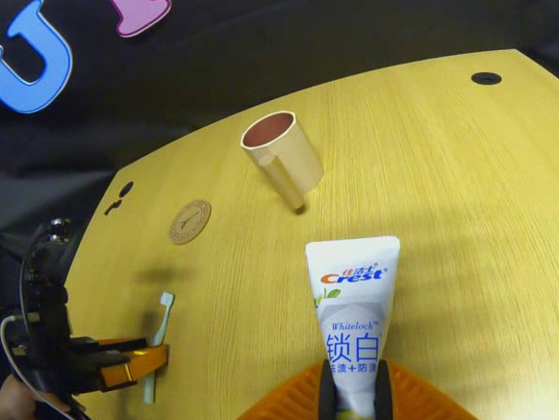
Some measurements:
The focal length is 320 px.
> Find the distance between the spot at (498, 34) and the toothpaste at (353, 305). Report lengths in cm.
65 centimetres.
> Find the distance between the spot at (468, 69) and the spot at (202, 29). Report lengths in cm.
49 centimetres.
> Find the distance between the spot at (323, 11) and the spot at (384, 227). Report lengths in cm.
44 centimetres.
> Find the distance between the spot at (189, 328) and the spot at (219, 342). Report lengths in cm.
6 centimetres.
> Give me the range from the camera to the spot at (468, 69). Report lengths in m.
0.43 metres.
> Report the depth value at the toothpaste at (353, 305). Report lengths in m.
0.13 metres.
